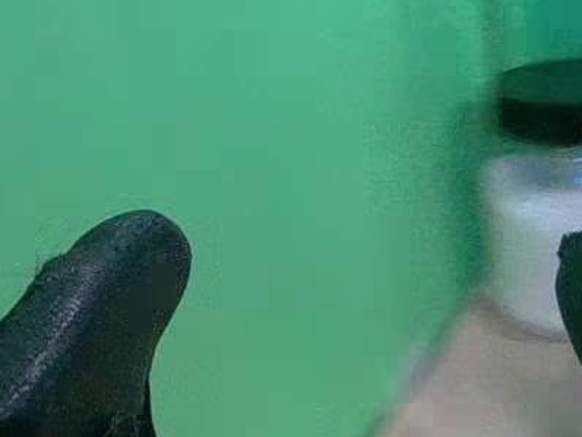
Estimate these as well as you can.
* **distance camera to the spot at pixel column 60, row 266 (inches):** 3.1
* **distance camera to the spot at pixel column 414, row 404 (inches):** 15.1
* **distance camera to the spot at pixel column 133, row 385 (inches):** 3.2
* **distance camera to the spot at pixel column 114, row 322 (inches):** 2.9
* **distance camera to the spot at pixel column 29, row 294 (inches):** 2.9
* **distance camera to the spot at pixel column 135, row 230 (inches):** 3.5
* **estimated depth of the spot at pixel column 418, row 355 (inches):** 16.3
